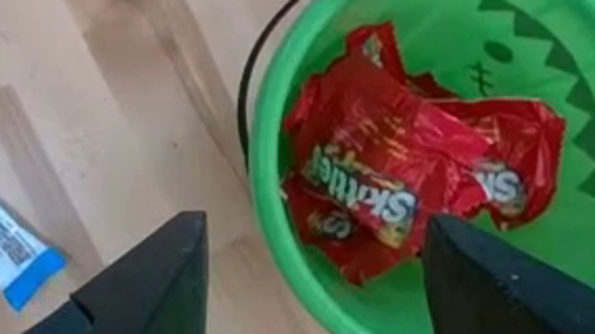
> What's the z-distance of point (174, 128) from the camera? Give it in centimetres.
About 36.5 centimetres from the camera.
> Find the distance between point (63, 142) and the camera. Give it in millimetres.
I'd say 354 millimetres.
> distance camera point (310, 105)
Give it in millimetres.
That's 302 millimetres.
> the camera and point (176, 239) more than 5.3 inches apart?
no
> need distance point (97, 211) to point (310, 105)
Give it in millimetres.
My estimate is 135 millimetres.
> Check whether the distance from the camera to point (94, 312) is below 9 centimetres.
yes
